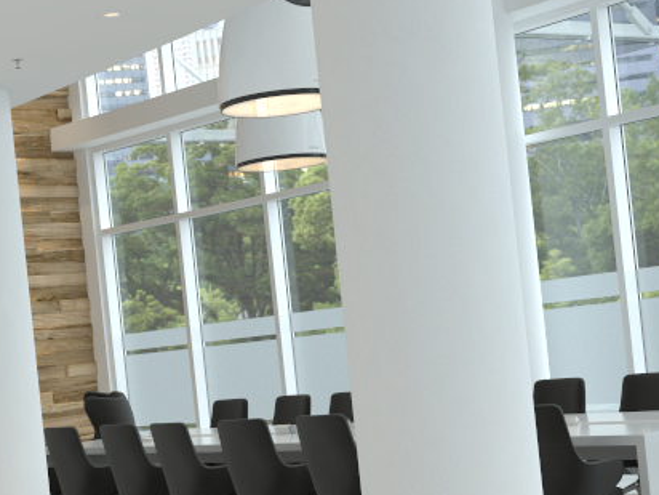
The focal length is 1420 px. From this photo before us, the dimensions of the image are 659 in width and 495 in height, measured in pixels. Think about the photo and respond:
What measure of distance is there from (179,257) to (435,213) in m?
12.8

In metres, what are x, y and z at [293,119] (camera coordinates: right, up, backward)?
(-0.33, 1.13, -12.73)

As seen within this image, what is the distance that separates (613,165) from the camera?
13.1m

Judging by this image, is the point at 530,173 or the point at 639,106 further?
the point at 530,173

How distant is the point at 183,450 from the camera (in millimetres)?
10060

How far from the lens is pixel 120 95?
18526 millimetres

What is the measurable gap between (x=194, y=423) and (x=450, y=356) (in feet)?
43.1

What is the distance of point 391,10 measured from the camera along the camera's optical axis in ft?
16.4

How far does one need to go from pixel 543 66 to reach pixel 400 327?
929cm

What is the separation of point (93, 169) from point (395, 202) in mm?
14154

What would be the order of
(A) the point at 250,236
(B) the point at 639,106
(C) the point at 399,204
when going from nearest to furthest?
1. (C) the point at 399,204
2. (B) the point at 639,106
3. (A) the point at 250,236

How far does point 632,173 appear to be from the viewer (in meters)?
13.1

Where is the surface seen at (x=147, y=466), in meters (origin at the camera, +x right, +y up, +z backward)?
(-1.38, -1.66, -10.63)

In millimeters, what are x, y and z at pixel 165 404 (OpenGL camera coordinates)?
(-2111, -2018, -18094)

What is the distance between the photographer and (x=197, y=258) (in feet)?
57.8

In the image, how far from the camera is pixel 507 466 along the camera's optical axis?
16.2 ft

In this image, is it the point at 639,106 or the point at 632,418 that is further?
the point at 639,106

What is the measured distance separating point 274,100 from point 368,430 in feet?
16.1

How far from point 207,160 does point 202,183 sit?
0.29 m

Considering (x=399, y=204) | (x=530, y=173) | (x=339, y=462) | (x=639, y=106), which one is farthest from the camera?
(x=530, y=173)

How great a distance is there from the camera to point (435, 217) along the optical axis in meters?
4.94

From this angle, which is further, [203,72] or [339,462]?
[203,72]

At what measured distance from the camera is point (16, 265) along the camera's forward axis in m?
8.11
